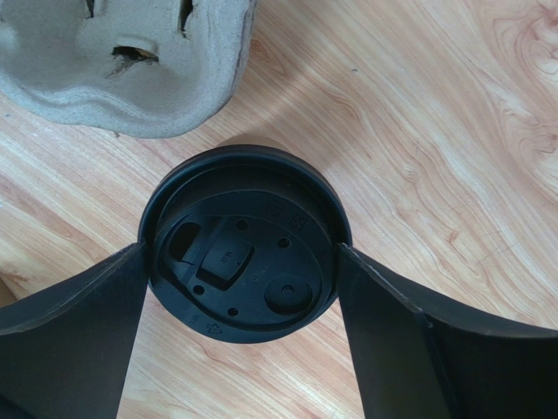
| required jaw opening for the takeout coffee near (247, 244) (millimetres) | 79 |
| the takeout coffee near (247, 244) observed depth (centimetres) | 14 |
